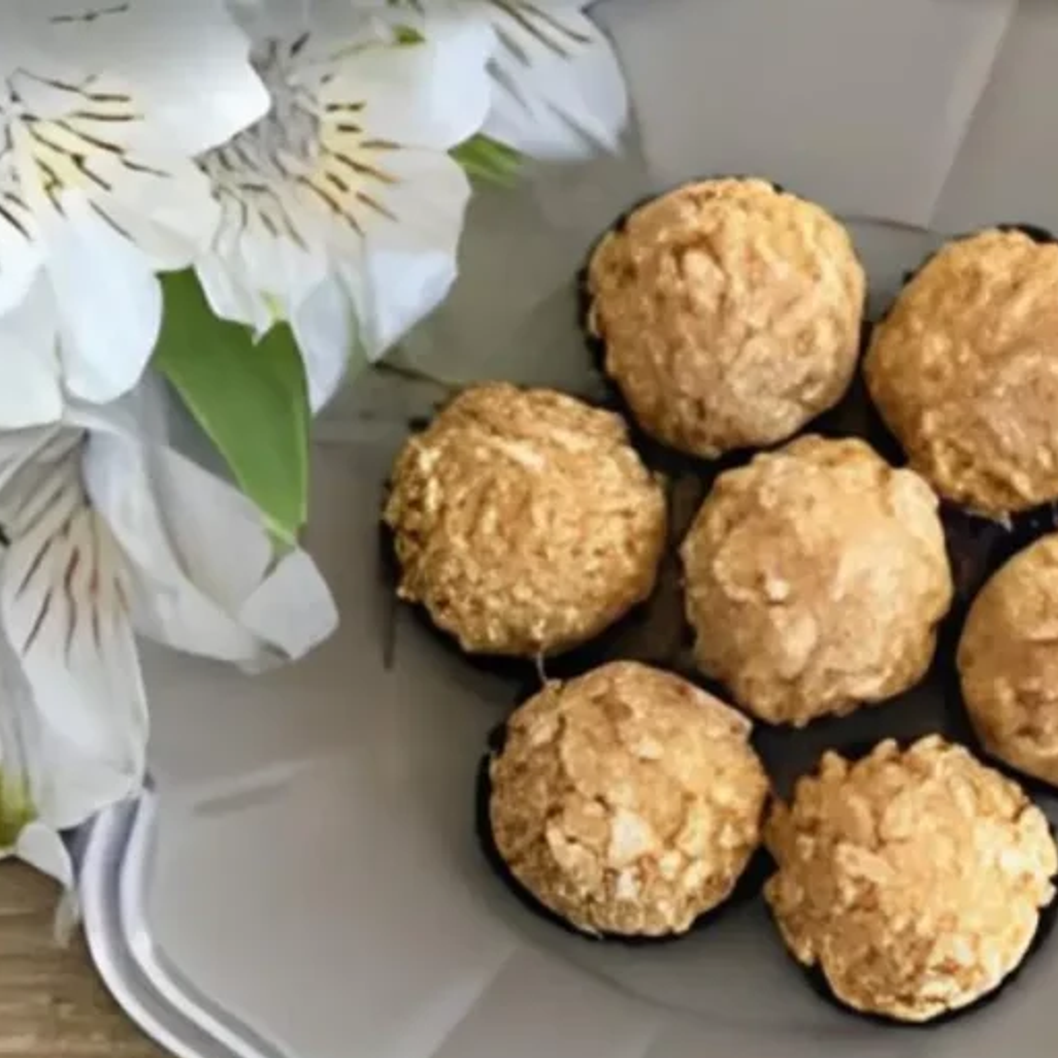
In this photo, of the white flower petal seen at (75, 623) and pixel (931, 19), the one closer to the camera is the white flower petal seen at (75, 623).
Judging by eye, pixel (564, 397) is 44.4 centimetres from the camera.
The distance from the camera to the green leaf seen at (242, 399) is 38.2 centimetres.
The straight-line distance between the white flower petal seen at (75, 623) and the round coconut macaroon seen at (910, 879) is 11.0 centimetres.
From the viewpoint of this photo, pixel (409, 995) is 43.3 centimetres away.
From the lens, the round coconut macaroon seen at (910, 879) is about 42.0 centimetres away.
The direct distance between pixel (564, 397) and the green leaf seen at (242, 399) works out to 7.1 centimetres.
In the real scene, pixel (776, 1044) and pixel (931, 19) are separated by 14.2 centimetres, point to point.
